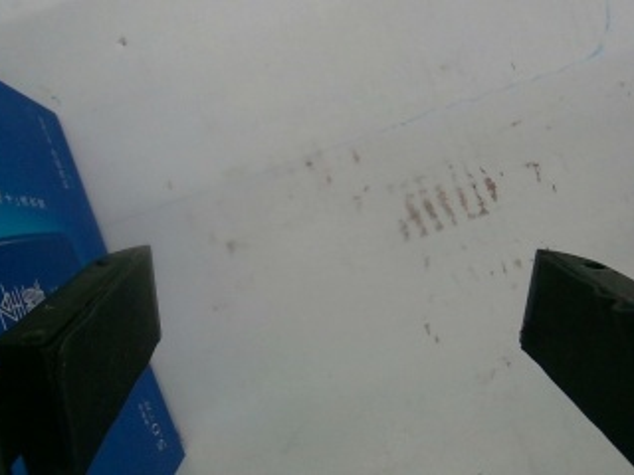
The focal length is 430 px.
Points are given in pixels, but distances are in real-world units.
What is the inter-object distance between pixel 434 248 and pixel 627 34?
0.198 m

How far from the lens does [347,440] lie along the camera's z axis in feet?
0.961

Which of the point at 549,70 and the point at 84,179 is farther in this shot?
the point at 549,70

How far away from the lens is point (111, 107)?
0.281 meters

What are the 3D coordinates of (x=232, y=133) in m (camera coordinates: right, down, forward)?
(-0.057, -0.070, 0.287)

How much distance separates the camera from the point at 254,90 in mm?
288

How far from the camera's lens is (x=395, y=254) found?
0.294 meters

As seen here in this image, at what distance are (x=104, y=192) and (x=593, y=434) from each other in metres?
0.374

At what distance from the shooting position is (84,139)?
28.0cm

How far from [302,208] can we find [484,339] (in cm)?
15.3

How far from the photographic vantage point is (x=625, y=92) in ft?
0.999

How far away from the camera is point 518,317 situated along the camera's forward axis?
11.82 inches

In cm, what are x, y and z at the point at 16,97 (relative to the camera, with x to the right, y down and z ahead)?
(-17.0, -7.9, 23.3)

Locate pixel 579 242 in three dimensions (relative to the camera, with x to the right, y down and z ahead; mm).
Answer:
(180, 3, 303)

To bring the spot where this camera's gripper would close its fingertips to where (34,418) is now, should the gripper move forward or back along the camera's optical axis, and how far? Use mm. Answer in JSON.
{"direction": "back", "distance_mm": 54}

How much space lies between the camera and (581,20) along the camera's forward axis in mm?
302

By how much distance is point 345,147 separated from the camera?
29.2 centimetres

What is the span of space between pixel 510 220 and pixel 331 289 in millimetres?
131

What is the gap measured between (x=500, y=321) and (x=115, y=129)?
29.1cm

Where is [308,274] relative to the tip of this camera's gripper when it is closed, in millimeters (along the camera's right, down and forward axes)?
(-10, 17, 176)

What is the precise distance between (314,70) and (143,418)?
24.5 cm

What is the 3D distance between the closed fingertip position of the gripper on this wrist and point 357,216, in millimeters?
181

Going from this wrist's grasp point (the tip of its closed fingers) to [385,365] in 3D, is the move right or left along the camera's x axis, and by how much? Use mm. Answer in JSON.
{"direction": "right", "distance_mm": 42}
